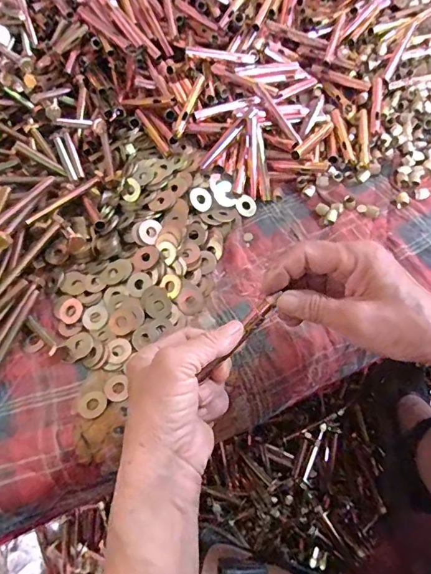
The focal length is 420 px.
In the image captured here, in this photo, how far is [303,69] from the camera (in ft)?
1.73

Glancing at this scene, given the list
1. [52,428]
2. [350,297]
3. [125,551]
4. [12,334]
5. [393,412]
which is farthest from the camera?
[393,412]

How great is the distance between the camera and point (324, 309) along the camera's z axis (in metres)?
0.29

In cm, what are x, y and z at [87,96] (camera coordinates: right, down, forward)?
(-16.3, -24.2, 54.0)

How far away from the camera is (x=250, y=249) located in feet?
1.43

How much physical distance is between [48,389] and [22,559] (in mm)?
497

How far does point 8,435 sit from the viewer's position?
1.153 ft

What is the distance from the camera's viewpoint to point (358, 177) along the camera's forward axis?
46.3cm

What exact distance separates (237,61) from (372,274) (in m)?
0.35

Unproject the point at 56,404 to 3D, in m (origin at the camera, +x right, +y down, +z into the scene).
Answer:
(-0.137, 0.101, 0.366)

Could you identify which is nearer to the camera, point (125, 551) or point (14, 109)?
point (125, 551)

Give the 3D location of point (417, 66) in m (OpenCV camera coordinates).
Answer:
(0.242, -0.265, 0.508)

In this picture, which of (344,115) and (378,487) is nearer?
(344,115)

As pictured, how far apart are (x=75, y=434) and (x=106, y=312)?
0.365ft

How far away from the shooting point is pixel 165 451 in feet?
0.85

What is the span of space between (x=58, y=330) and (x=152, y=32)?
0.39m

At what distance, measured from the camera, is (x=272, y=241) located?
436 millimetres

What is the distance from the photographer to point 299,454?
65.8 centimetres

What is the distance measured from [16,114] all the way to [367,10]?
481 mm

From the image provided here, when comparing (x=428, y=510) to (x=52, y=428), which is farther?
(x=428, y=510)

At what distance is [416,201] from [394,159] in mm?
61

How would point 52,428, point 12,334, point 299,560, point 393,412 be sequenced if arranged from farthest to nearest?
point 393,412 → point 299,560 → point 12,334 → point 52,428

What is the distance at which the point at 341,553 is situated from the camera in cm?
55.2
